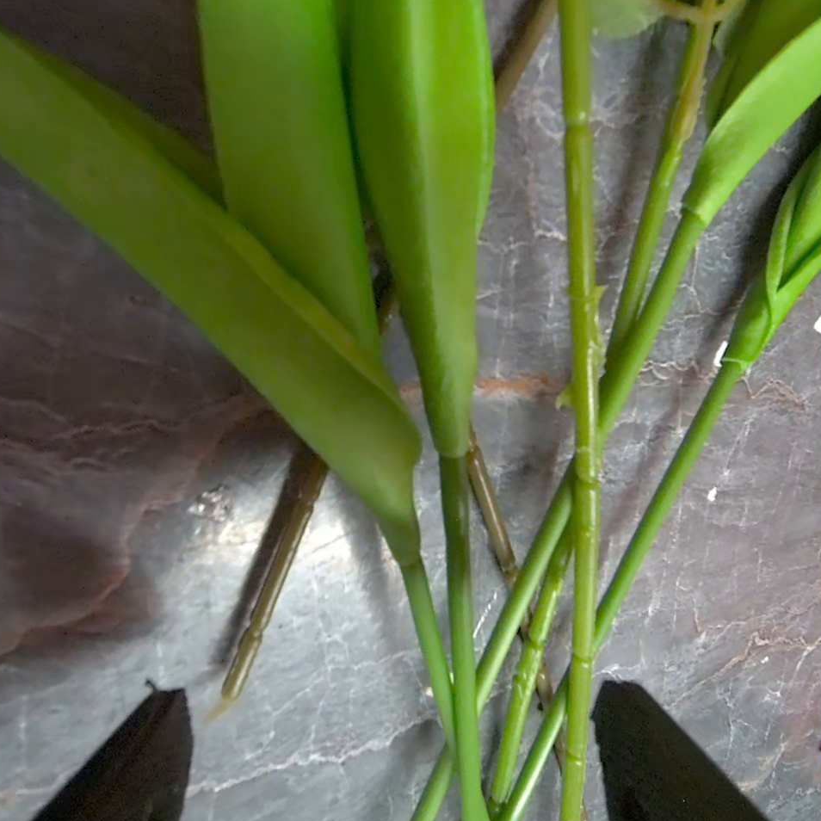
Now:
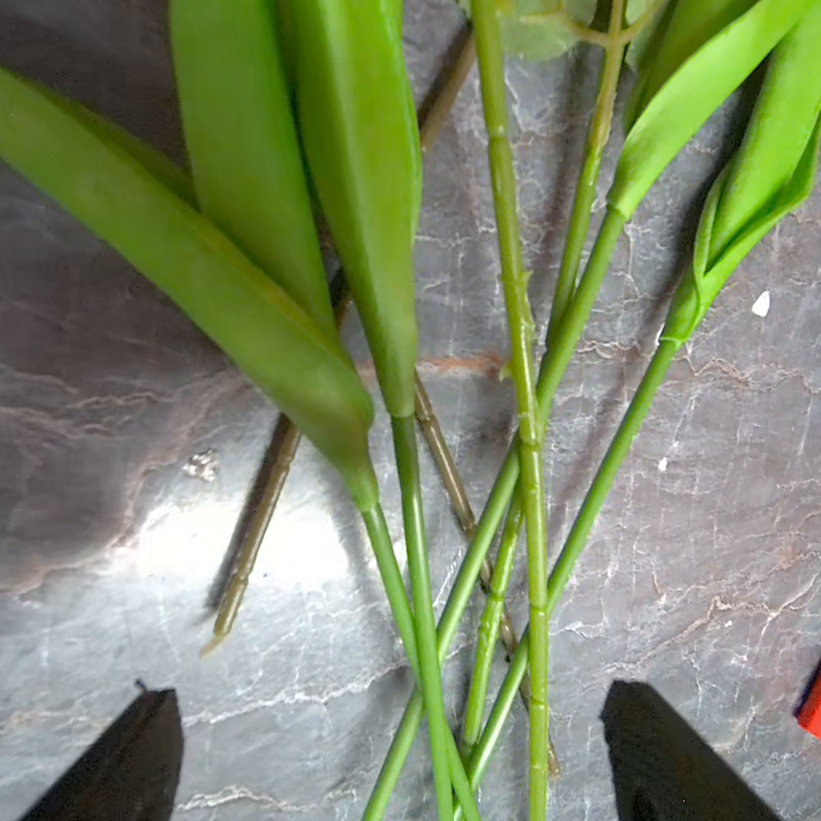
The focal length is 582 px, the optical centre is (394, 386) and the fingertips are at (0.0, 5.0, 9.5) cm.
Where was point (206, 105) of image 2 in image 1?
[238, 70]
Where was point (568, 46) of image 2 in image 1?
[649, 22]
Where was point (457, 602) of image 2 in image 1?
[498, 649]
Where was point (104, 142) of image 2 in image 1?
[104, 114]
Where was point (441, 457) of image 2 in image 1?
[482, 491]
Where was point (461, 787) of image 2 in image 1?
out of view
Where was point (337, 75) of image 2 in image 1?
[412, 32]
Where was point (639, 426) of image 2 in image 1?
[696, 454]
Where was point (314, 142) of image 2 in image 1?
[369, 123]
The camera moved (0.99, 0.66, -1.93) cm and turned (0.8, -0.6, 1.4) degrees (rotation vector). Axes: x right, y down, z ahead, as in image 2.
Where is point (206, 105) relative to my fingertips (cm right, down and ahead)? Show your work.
In image 1: (238, 70)
Lens distortion: small
With the camera's turn undone = (238, 70) rotated by (-0.8, 0.6, -1.4) degrees = (238, 85)
Shift in x = 238 - 206 = 32 px
Pixels from centre = 238 - 394 = -156 px
Depth = (focal length * move right - pixels from centre * move ahead) / shift = (582 * 0.99 - (-156) * (-1.93)) / 32 = (576.18 - 301.08) / 32 = 275.1 / 32 = 8.6 cm
Right of the camera ~ -2.8 cm
Down from the camera ~ -3.9 cm
Offset = (right, down, depth) - fingertips = (-2.8, -3.9, 8.6) - (0.0, 5.0, 9.5) = (-2.8, -8.9, -0.9) cm
If I closed now, would that point be between the fingertips? no
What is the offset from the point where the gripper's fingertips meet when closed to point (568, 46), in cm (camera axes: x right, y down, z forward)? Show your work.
In image 1: (649, 22)
Lens distortion: small
With the camera's turn undone = (649, 22) rotated by (-0.8, 0.6, -1.4) degrees = (645, 25)
Shift in x = 645 - 568 = 77 px
Pixels from centre = 645 - 394 = 251 px
Depth = (focal length * move right - pixels from centre * move ahead) / shift = (582 * 0.99 - 251 * (-1.93)) / 77 = (576.18 - (-484.43)) / 77 = 1060.61 / 77 = 13.8 cm
Right of the camera ~ 4.1 cm
Down from the camera ~ -7.6 cm
Offset = (right, down, depth) - fingertips = (4.1, -7.6, 13.8) - (0.0, 5.0, 9.5) = (4.1, -12.6, 4.3) cm
If I closed now, would that point be between the fingertips? no
